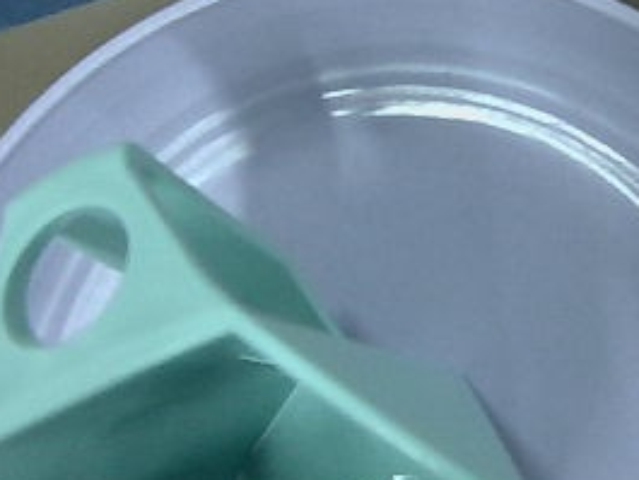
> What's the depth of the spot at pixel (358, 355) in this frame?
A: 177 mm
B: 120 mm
A
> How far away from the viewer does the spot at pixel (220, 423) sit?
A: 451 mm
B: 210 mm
B
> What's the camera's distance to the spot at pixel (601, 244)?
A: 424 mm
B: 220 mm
B
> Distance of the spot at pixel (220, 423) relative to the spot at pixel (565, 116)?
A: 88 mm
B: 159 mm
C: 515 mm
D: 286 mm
A
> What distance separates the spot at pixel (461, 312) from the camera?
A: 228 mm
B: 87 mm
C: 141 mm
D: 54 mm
A
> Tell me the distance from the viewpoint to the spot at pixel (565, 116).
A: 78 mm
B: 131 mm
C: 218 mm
C
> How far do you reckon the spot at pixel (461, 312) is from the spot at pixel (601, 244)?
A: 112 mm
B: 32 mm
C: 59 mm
B
